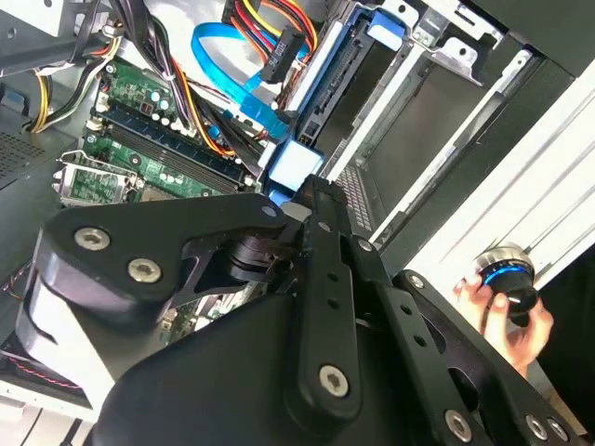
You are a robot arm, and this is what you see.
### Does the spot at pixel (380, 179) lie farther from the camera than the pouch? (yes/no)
not in the image

